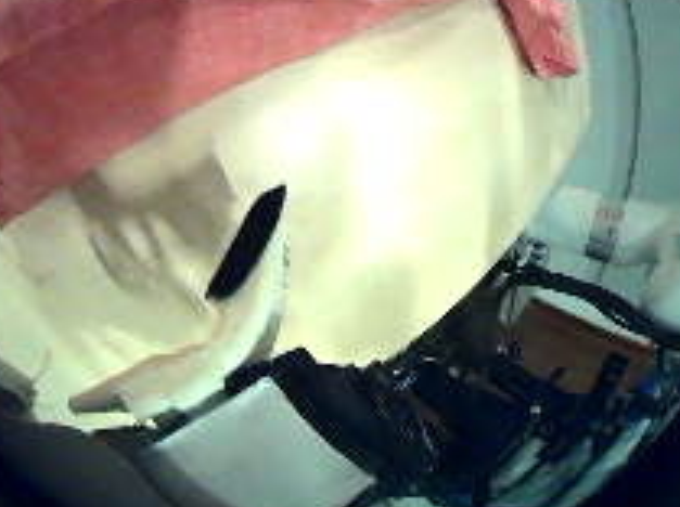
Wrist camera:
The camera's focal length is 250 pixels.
**Question:** What's the camera's distance to the surface at (167, 287), in cm?
**Answer:** 10.2 cm

**Question:** What's the camera's distance to the surface at (177, 53), in cm?
**Answer:** 5.4 cm

**Question:** What's the camera's distance to the surface at (219, 134), in cm?
**Answer:** 7.8 cm

**Question:** What's the camera's distance to the surface at (401, 190), in cm?
**Answer:** 13.6 cm

**Question:** What's the camera's distance to the surface at (154, 95), in cm?
**Answer:** 5.8 cm

